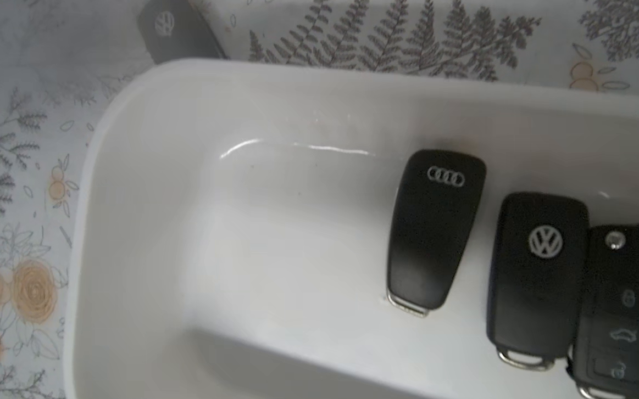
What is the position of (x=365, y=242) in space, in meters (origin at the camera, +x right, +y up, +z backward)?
(0.023, -0.020, -0.181)

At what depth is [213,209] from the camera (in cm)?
20.7

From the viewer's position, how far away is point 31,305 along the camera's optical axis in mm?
250

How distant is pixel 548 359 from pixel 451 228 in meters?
0.06

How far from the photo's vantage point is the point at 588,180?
147 mm

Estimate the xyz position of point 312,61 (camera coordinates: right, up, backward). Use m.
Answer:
(-0.003, 0.066, -0.195)

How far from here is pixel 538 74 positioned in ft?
0.54

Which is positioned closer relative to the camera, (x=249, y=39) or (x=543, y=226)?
(x=543, y=226)

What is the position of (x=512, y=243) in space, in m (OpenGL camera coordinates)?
(0.079, -0.017, -0.147)

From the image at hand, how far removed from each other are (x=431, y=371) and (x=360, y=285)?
0.05 metres

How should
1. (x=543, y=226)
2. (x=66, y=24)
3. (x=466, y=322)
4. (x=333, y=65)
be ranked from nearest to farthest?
(x=543, y=226), (x=466, y=322), (x=333, y=65), (x=66, y=24)

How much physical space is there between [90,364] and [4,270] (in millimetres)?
153

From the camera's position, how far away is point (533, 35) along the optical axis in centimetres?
16.6

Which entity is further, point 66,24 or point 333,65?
point 66,24

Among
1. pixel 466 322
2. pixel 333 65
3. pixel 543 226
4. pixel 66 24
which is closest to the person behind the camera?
pixel 543 226

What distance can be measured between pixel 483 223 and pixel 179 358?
17.4cm

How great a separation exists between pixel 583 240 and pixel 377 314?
9.2cm

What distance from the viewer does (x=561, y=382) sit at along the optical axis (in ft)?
0.51

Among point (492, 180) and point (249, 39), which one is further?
point (249, 39)

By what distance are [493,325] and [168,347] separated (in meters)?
0.16

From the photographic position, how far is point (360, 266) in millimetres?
181

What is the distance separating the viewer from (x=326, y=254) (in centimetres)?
18.6

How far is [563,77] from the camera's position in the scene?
162 mm
